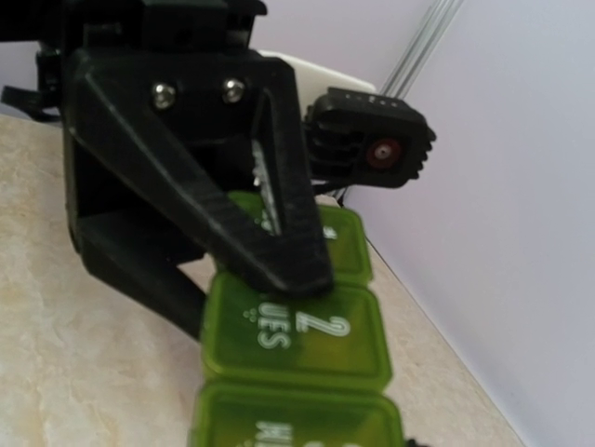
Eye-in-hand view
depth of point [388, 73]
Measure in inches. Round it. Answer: ~33 inches
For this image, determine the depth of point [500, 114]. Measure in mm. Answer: ~671 millimeters
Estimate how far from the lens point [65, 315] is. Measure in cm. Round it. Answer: ~36 centimeters
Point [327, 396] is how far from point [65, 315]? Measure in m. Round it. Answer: ~0.34 meters
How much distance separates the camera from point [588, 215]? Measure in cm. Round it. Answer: ~54 centimeters
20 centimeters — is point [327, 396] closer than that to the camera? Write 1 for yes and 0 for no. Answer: 1
